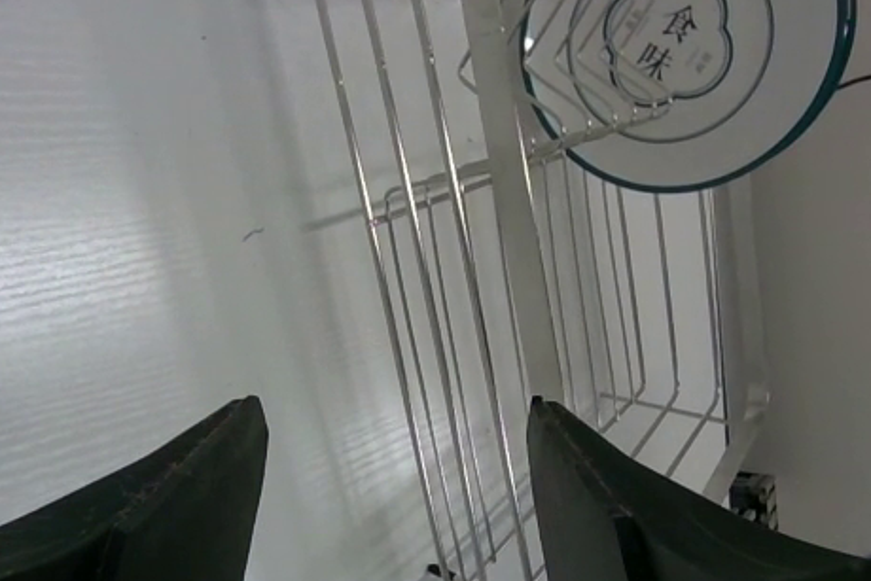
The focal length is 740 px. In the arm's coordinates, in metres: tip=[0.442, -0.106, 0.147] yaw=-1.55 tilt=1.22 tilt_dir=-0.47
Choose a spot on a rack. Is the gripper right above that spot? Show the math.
Rack: pixel (589, 294)
Where the gripper would land: (62, 411)
Gap right in the image ≈ 0.386 m
Gap up in the image ≈ 0.078 m
Image right, in the arm's axes = (cos(yaw), sin(yaw)) = (cos(-1.55), sin(-1.55)) = (0.021, -1.000)
Image up, in the arm's axes = (-sin(yaw), cos(yaw)) = (1.000, 0.021)
Move = gap right * image right + gap up * image up = 0.386 * (0.021, -1.000) + 0.078 * (1.000, 0.021) = (0.086, -0.384) m
New position = tip + move = (0.442, -0.106) + (0.086, -0.384) = (0.528, -0.490) m
Distance to move = sqrt(0.086^2 + (-0.384)^2) = 0.394 m
Lined up (within 0.02 m)? 0.394 >= 0.02, so no
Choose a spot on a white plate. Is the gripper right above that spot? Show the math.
White plate: pixel (745, 29)
Where the gripper would land: (62, 411)
Gap right in the image ≈ 0.322 m
Gap up in the image ≈ 0.214 m
Image right, in the arm's axes = (cos(yaw), sin(yaw)) = (cos(-1.55), sin(-1.55)) = (0.021, -1.000)
Image up, in the arm's axes = (-sin(yaw), cos(yaw)) = (1.000, 0.021)
Move = gap right * image right + gap up * image up = 0.322 * (0.021, -1.000) + 0.214 * (1.000, 0.021) = (0.221, -0.318) m
New position = tip + move = (0.442, -0.106) + (0.221, -0.318) = (0.663, -0.424) m
Distance to move = sqrt(0.221^2 + (-0.318)^2) = 0.387 m
Lined up (within 0.02 m)? 0.387 >= 0.02, so no
